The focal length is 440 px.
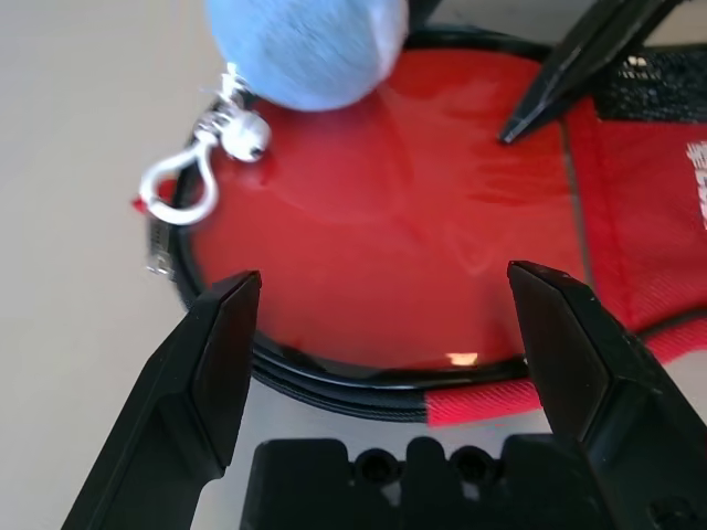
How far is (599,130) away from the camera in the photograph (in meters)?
0.17

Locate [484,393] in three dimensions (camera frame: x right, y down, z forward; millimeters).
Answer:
(37, 35, 122)

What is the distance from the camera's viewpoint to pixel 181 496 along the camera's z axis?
3.08 inches

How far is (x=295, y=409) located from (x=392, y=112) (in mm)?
126

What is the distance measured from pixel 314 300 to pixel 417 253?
39 mm

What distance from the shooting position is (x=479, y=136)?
0.17m

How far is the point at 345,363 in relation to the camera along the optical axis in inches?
5.52

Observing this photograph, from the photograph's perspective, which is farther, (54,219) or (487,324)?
(54,219)

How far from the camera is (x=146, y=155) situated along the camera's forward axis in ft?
0.67

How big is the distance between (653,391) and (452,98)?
0.488 ft

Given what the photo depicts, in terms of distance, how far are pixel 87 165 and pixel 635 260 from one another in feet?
0.76

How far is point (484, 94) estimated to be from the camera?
185 millimetres

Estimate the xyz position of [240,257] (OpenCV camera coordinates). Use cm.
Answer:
(-4.3, -0.4, 16.7)

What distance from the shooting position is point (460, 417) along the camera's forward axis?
0.403 feet

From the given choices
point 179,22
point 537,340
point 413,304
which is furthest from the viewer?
point 179,22

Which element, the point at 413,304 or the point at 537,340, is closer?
the point at 537,340

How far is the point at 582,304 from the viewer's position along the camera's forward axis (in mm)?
90
